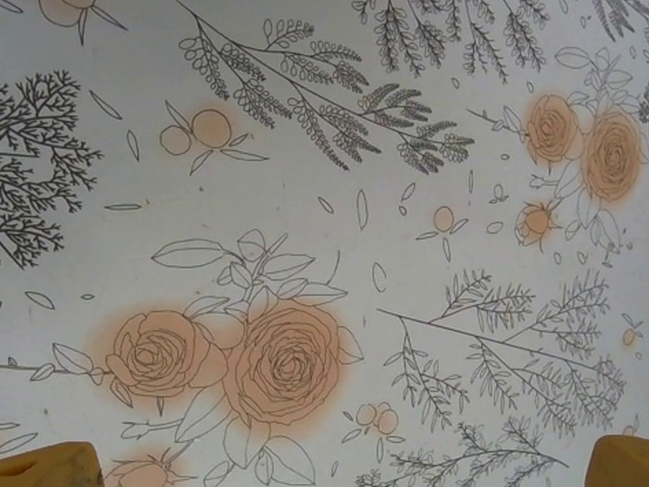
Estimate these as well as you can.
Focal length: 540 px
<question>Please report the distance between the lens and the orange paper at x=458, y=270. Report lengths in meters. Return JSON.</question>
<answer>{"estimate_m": null}</answer>
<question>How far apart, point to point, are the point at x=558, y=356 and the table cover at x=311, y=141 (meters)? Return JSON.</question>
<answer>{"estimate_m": 0.151}</answer>
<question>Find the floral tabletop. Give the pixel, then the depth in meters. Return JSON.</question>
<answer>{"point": [352, 99], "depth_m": 0.178}</answer>
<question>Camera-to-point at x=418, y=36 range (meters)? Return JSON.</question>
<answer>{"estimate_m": 0.187}</answer>
